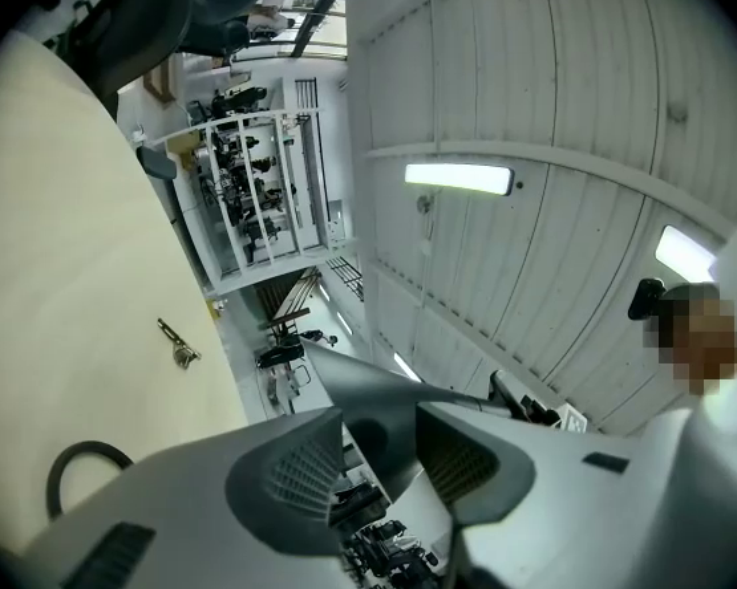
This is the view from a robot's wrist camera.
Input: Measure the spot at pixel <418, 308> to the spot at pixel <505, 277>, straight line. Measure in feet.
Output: 5.6 ft
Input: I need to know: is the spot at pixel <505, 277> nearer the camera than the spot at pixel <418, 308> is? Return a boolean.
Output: True
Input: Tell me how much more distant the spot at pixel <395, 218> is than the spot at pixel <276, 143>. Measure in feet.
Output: 3.1 ft
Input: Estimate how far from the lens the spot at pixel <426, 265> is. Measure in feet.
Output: 9.1 ft
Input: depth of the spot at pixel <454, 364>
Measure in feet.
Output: 9.5 ft
